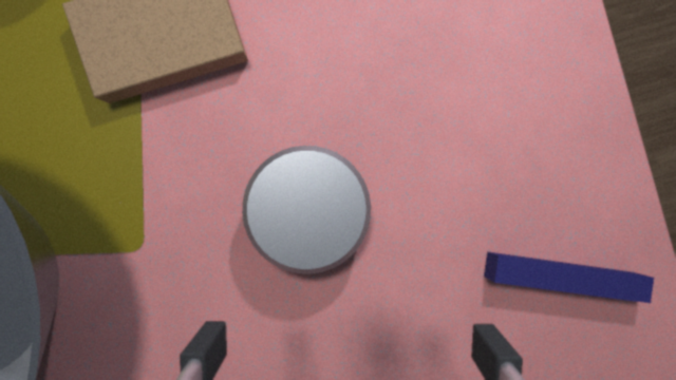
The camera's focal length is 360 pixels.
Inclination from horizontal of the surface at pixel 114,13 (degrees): 0
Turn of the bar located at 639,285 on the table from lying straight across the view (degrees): 8
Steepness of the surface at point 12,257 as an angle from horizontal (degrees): 0
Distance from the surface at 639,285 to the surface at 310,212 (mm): 249
